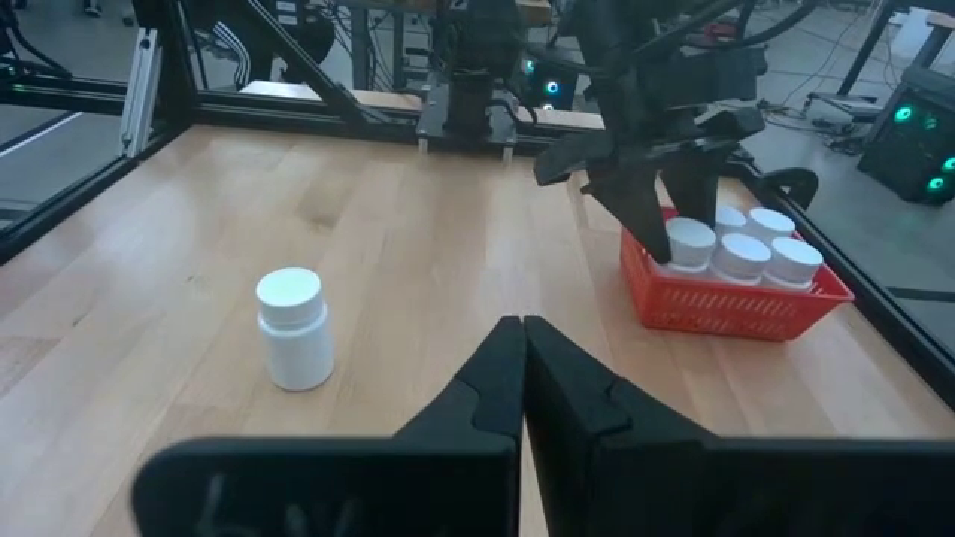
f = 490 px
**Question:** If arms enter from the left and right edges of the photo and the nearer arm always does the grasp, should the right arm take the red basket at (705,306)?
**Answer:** yes

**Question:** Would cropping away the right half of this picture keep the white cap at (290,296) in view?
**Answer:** yes

